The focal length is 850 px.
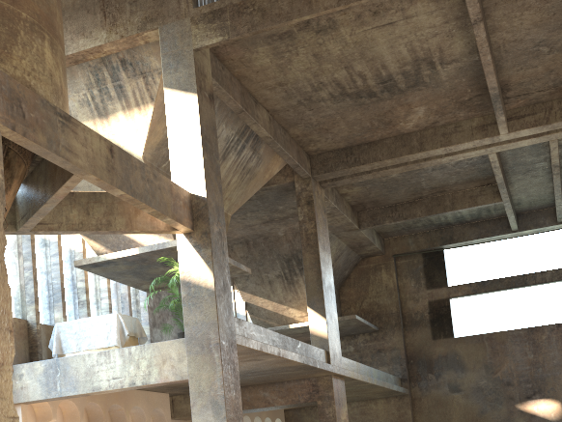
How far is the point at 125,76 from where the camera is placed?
16124 millimetres

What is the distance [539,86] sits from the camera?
19449mm

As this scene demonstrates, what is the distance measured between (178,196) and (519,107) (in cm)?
989

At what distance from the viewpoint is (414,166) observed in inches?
858

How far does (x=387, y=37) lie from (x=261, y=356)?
6321 millimetres

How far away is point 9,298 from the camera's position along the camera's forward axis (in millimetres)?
7497

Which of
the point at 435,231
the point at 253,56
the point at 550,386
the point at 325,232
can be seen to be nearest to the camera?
the point at 253,56

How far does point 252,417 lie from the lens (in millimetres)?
25928

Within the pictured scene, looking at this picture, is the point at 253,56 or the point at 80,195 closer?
the point at 80,195

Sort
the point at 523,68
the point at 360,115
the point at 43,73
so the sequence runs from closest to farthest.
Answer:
the point at 43,73 → the point at 523,68 → the point at 360,115

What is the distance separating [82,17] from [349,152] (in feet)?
25.9

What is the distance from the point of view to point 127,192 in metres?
12.1

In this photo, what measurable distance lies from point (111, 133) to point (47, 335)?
4273mm

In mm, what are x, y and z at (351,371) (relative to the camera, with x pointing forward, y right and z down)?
(21512, 1834, 4063)

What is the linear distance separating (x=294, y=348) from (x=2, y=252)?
11.1 metres

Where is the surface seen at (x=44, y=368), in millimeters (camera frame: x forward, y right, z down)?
(14915, -4255, 2785)

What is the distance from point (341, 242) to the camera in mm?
27851

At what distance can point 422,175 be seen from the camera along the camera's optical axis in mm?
24174

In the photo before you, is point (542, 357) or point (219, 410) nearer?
point (219, 410)

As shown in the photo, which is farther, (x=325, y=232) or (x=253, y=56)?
(x=325, y=232)

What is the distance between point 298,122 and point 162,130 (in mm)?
4052

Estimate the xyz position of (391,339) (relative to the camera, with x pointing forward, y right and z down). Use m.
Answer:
(29.21, 3.83, 4.39)

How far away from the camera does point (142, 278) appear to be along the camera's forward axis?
18.8 m
